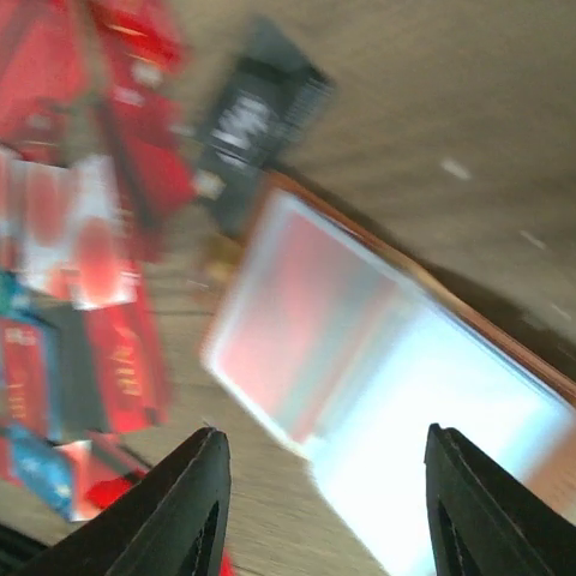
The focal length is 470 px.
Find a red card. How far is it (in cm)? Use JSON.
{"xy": [24, 369], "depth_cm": 34.6}
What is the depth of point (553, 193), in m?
0.15
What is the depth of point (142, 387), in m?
0.27
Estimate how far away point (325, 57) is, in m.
0.18
